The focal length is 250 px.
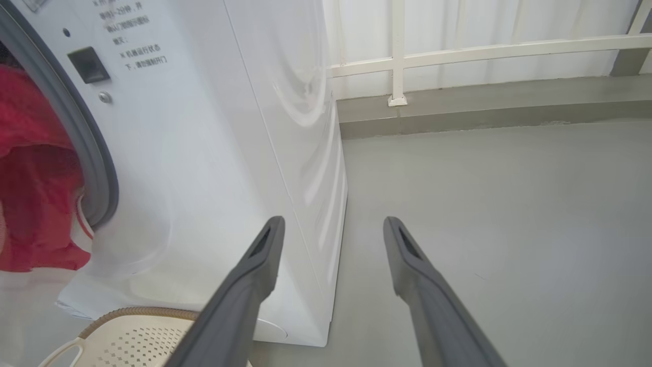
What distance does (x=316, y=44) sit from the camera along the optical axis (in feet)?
1.285

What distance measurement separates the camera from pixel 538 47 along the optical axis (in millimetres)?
817

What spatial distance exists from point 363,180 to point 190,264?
0.560 m

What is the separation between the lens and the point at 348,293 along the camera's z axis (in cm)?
49.5

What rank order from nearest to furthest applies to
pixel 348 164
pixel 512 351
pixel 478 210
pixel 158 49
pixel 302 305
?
pixel 158 49
pixel 302 305
pixel 512 351
pixel 478 210
pixel 348 164

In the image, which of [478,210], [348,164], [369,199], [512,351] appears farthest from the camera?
[348,164]

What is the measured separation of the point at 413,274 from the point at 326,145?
38.9 cm

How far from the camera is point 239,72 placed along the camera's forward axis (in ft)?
0.578

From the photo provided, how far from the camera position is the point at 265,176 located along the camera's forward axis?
21.5cm

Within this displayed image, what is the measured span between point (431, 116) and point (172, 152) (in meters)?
0.882

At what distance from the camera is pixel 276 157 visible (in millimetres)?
238

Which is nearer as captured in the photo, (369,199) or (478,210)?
(478,210)

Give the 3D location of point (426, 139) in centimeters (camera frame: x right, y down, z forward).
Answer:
(35.4, -15.3, 87.6)

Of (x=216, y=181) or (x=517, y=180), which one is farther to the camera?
(x=517, y=180)

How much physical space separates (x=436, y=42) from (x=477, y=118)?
31.5cm

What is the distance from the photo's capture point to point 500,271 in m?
0.472

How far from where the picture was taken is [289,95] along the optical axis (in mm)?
276

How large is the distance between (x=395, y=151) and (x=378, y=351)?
614mm

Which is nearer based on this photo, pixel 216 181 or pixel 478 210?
pixel 216 181

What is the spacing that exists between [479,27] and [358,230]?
830 mm

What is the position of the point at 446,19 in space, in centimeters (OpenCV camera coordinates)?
(41.7, -56.9, 84.3)

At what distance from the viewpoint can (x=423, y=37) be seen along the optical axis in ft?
2.921

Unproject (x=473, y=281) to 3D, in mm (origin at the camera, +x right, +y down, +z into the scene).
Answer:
(281, 187, 468)
